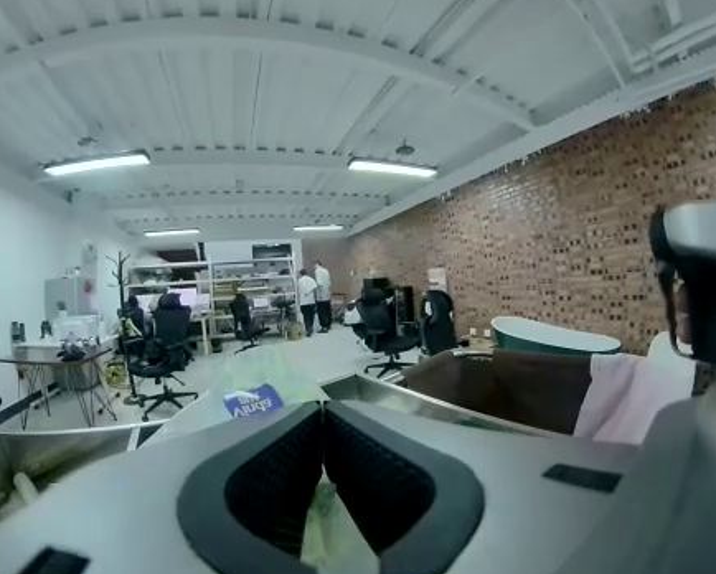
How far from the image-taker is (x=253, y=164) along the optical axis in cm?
272.9

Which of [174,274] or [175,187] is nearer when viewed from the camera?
[175,187]

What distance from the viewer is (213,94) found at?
160.5 cm

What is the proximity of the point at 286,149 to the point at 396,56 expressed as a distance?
5.946ft

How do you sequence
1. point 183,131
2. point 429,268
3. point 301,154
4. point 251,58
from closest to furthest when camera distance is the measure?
point 251,58 → point 183,131 → point 301,154 → point 429,268

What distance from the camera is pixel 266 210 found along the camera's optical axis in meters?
4.41

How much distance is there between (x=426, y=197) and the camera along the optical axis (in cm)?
430.4

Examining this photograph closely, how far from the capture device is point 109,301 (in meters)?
2.64

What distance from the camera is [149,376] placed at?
5.885ft

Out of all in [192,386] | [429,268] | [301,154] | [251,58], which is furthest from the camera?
[429,268]

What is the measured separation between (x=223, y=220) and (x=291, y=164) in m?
2.16

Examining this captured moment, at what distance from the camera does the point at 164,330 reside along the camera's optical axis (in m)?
2.16

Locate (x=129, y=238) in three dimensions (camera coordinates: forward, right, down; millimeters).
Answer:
(3388, -4099, -849)

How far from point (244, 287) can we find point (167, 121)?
3.14 metres

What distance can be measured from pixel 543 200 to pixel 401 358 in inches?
110.79

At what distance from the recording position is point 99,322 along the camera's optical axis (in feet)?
5.77

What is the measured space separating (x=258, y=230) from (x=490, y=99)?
422.5cm

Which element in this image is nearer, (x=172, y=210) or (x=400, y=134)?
(x=400, y=134)

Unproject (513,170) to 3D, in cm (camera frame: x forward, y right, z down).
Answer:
(301.8, 218.6, -156.5)

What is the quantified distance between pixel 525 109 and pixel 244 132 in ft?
11.16

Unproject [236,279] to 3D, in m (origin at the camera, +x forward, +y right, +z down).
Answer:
(4.276, -2.231, -0.125)

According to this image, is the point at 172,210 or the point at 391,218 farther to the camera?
the point at 391,218

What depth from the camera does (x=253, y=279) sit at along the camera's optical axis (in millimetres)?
4387
